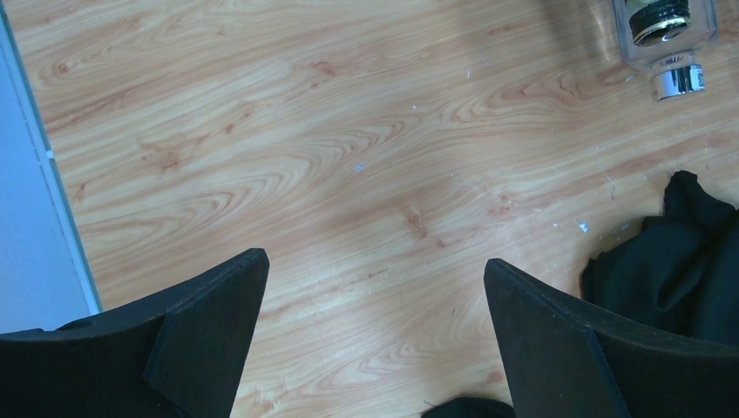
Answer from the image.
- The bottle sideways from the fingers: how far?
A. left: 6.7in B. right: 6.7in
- B
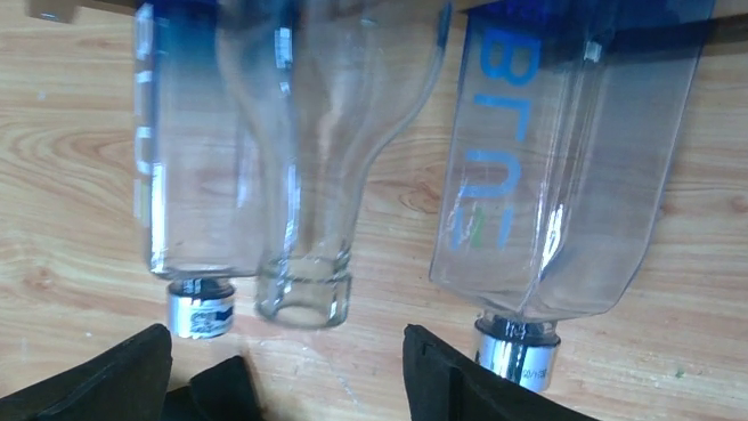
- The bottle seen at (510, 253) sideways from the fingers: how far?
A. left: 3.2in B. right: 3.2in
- B
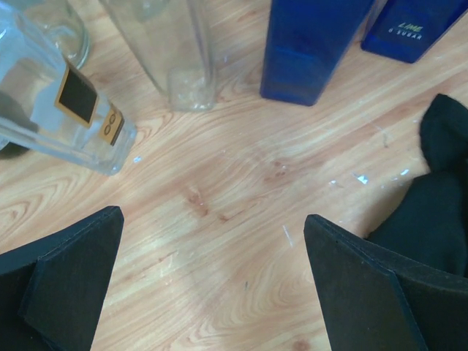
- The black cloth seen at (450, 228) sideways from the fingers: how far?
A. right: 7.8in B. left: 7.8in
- A
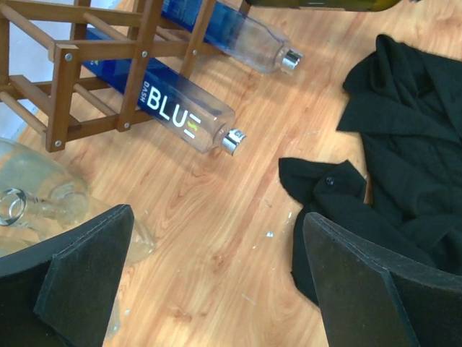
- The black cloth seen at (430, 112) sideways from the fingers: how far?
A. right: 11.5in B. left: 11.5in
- A
